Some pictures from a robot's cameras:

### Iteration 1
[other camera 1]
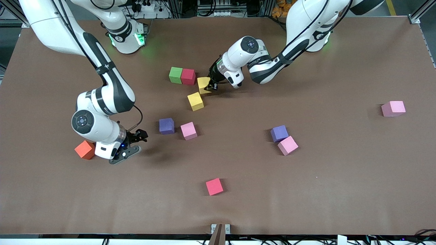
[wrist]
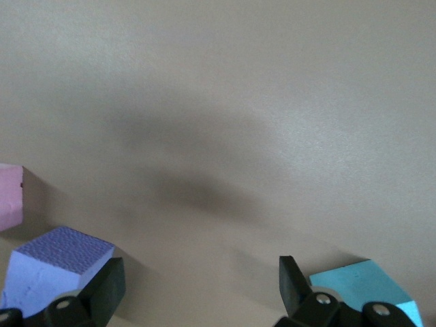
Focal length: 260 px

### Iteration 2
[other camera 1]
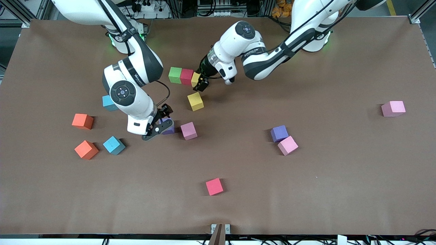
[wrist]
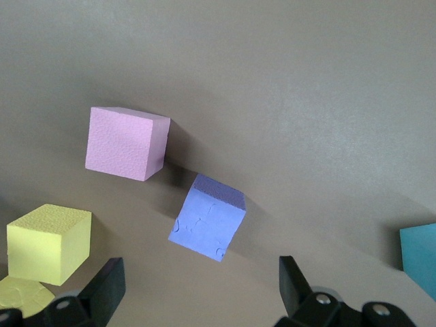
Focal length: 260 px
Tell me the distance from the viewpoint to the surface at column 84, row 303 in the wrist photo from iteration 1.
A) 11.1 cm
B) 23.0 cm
A

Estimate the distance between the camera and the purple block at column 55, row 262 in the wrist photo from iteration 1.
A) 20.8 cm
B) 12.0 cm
A

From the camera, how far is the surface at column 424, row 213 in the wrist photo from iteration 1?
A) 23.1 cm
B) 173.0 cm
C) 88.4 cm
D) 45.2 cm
A

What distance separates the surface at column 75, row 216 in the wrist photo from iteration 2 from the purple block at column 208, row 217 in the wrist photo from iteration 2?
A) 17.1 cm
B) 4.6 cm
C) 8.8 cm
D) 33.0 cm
A

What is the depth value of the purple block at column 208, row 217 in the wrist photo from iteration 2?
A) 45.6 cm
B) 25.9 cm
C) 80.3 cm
B

